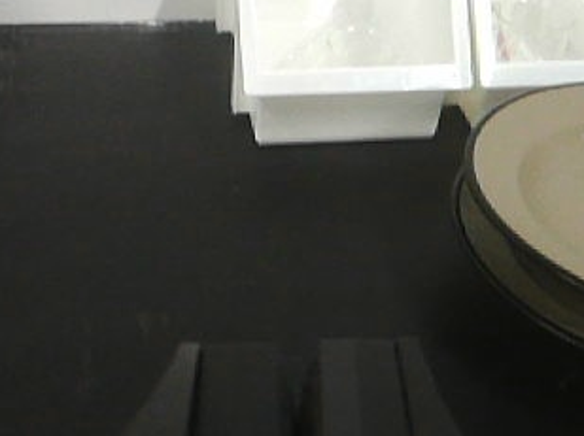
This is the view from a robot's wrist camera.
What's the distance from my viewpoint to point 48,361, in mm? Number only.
478
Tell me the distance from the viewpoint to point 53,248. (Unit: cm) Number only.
55.0
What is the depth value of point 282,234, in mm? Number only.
570
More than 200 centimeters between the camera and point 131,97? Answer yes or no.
no
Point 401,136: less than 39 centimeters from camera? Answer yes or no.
no
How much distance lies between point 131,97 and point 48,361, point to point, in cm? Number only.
27.3
